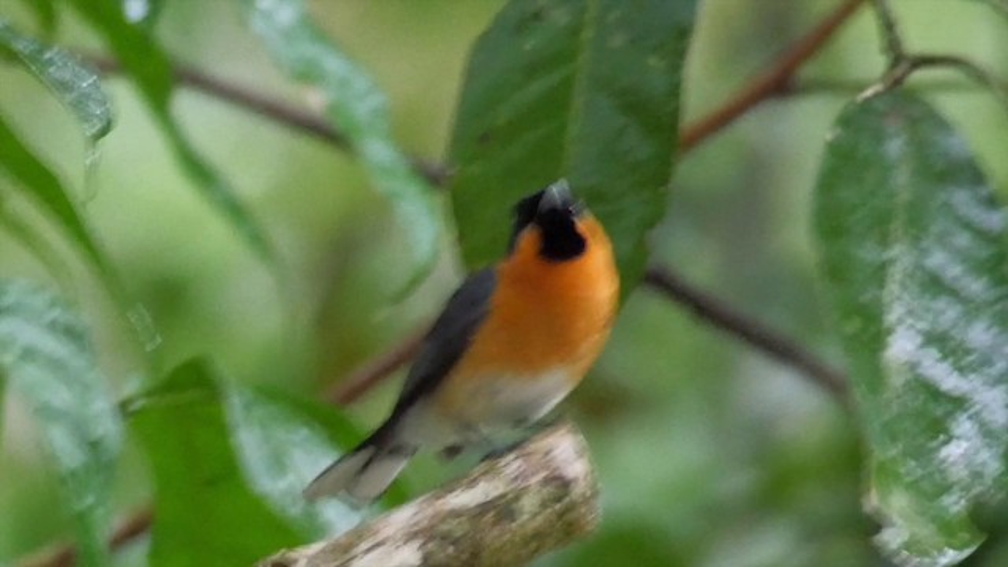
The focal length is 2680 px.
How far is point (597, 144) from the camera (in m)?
0.669
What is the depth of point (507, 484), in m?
0.560
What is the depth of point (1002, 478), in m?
0.596
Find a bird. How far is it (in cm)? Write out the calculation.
Pixel: (496, 347)
Edge pixels: (355, 501), (604, 230)
Size in the image = √((604 − 355)² + (501 − 230)²) = 368 px
Real size ≈ 10.0 cm
Distance = focal length × real size / size in the image = 2680 × 10.0 / 368 = 72.8 cm
